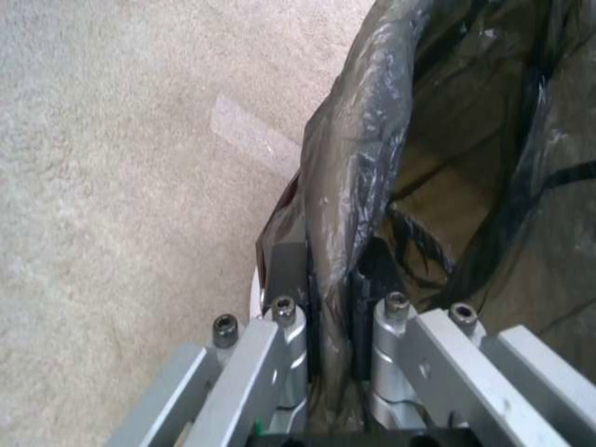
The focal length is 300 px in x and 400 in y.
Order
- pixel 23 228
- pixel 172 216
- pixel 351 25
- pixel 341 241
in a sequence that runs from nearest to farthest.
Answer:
pixel 341 241
pixel 23 228
pixel 172 216
pixel 351 25

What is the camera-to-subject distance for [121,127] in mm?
322

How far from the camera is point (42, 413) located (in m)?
0.236

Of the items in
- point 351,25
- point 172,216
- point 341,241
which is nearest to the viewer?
point 341,241

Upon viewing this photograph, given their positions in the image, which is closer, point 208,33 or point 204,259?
point 204,259

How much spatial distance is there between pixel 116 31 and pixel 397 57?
35.1cm

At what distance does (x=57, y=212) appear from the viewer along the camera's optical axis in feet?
0.900

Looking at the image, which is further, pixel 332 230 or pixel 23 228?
pixel 23 228

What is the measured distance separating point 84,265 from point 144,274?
5.0 cm

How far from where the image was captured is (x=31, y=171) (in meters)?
0.273

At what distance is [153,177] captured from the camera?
0.324 metres

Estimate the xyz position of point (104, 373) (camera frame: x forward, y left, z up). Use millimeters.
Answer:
(261, 165, -94)

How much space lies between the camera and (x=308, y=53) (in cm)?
50.1

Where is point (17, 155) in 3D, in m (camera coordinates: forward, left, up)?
(0.271, 0.250, 0.049)

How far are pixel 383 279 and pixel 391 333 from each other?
18mm

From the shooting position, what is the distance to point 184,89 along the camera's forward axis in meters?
0.370

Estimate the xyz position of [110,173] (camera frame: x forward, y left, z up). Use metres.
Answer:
(0.305, 0.186, 0.042)

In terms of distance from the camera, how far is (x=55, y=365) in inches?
9.72

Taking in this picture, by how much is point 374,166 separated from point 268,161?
29.9 cm

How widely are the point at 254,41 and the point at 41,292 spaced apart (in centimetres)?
34.9

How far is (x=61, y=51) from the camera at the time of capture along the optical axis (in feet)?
1.023

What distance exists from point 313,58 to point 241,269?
0.305 meters

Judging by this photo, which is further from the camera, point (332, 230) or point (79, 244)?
point (79, 244)
